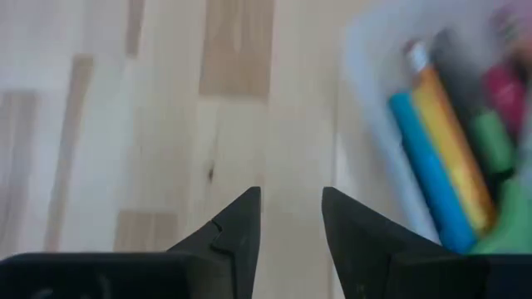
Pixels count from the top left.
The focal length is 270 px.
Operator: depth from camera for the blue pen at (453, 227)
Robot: Measured from the camera, the blue pen at (453, 227) is 6.0 inches away.
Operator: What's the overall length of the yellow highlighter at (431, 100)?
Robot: The real-world length of the yellow highlighter at (431, 100) comes to approximately 4.7 inches.
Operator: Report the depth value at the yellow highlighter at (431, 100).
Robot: In camera coordinates, the yellow highlighter at (431, 100) has a depth of 6.6 inches.
